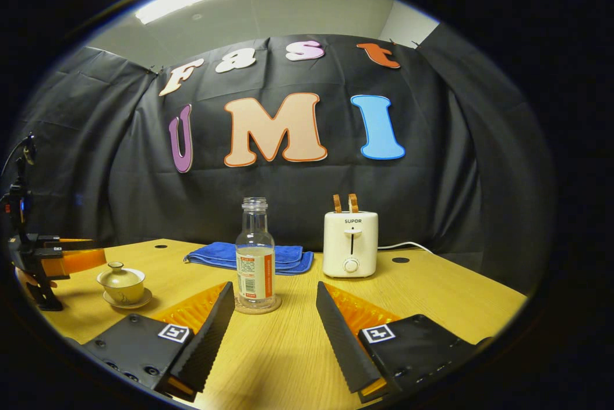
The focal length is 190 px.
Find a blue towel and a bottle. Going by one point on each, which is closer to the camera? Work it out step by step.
Blue towel: at (215, 254), depth ≈ 51.8 cm
Bottle: at (254, 242), depth ≈ 25.9 cm
Compare the depths: 25.9 < 51.8
Closer to the camera: bottle
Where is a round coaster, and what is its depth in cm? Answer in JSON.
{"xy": [241, 308], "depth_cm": 25.5}
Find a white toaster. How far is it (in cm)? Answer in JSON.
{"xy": [350, 228], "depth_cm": 36.7}
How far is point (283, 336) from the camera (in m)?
0.187
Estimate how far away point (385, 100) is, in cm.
51.8
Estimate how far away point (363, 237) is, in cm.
35.8
